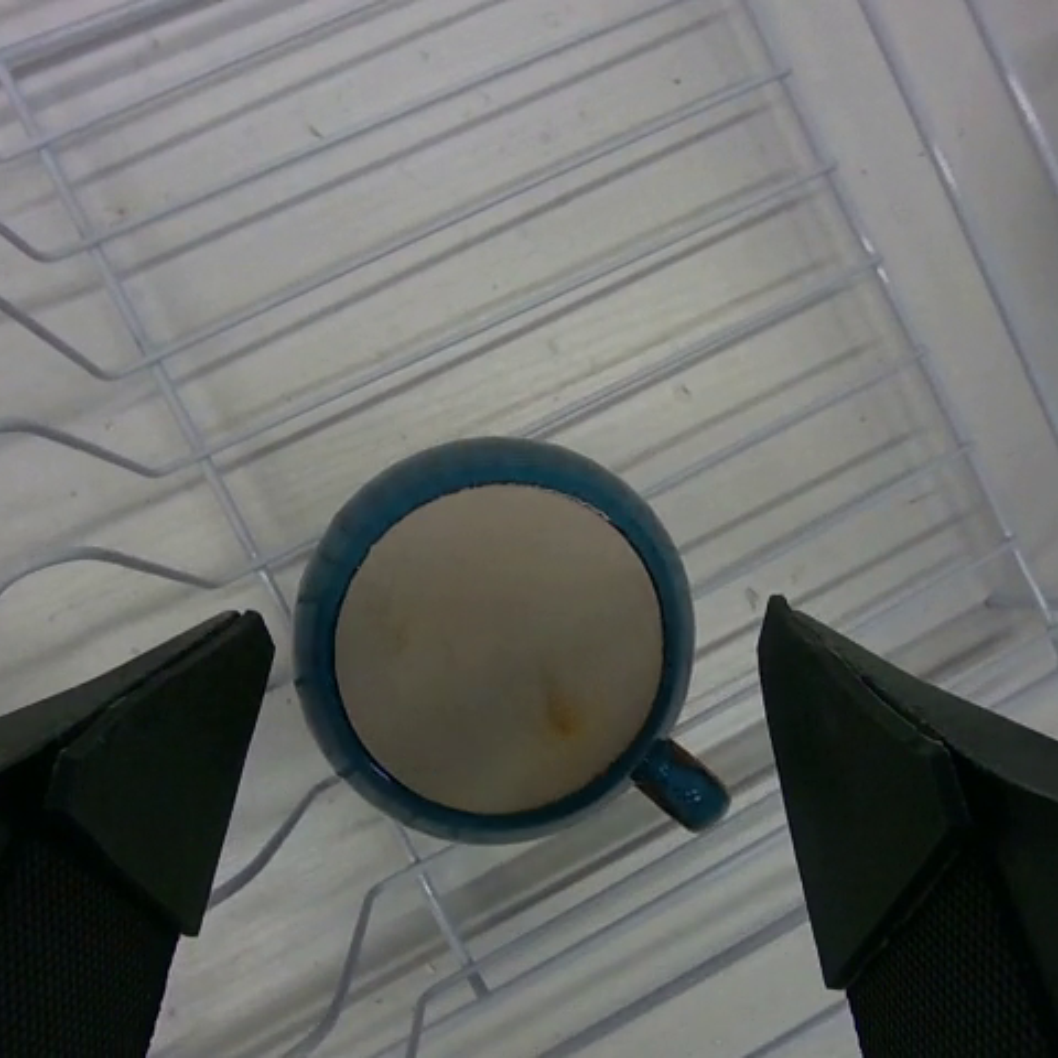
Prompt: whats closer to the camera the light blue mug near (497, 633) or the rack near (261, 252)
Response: light blue mug

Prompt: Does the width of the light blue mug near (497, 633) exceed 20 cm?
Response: nope

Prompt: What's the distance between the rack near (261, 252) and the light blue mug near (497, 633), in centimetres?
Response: 14.7

